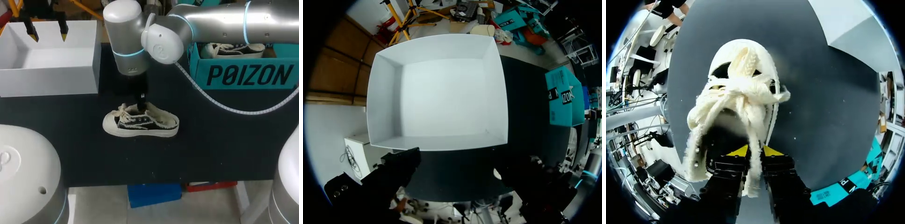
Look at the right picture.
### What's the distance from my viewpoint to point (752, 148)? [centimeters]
9.5 cm.

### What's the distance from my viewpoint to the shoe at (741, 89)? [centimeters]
8.2 cm.

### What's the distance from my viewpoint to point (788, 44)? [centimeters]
13.7 cm.

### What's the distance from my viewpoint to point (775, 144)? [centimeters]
16.4 cm.

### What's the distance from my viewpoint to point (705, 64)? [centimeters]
14.9 cm.

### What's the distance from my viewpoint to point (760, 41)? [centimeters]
13.9 cm.

